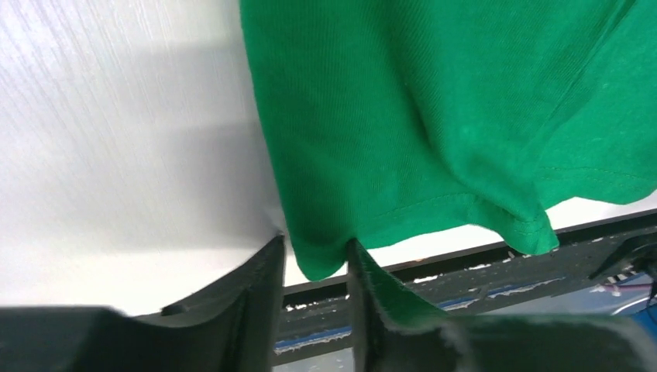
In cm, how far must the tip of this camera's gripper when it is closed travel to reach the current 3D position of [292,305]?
8.5

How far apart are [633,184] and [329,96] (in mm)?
171

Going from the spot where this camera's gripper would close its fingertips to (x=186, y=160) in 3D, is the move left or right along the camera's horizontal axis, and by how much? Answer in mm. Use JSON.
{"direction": "left", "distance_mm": 37}

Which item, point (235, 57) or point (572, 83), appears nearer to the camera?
point (235, 57)

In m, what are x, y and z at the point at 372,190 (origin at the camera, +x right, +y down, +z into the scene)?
(0.014, 0.000, 0.125)

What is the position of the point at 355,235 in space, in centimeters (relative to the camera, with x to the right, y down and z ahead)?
(0.9, 1.9, 14.0)

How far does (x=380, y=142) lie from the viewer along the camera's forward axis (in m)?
0.109

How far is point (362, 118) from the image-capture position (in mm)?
100

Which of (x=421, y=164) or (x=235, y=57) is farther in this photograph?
(x=421, y=164)

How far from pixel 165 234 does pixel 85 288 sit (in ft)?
0.160

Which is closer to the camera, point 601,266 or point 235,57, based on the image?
point 235,57

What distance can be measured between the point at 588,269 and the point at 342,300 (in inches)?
10.08

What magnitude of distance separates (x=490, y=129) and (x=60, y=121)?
4.95 inches

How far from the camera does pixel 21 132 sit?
0.081 metres

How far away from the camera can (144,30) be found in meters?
0.071

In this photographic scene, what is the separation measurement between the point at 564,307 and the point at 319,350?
0.331m

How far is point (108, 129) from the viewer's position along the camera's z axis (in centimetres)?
8.6

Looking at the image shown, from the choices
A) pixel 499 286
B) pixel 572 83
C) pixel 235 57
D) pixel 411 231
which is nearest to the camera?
pixel 235 57

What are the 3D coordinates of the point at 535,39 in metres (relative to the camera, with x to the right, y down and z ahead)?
(0.057, -0.042, 0.093)

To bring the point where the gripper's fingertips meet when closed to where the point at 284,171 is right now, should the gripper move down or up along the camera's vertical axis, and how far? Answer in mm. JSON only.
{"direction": "up", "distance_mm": 30}

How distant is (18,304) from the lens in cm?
13.3

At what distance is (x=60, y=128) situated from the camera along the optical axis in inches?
3.24

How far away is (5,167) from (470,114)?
0.438 ft

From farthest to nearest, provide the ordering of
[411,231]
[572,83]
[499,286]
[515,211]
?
[499,286] → [411,231] → [515,211] → [572,83]

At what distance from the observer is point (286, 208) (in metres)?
0.120

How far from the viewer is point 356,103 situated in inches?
3.74

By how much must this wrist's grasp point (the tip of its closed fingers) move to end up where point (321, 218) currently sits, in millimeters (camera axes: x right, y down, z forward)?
(3, -13, -21)
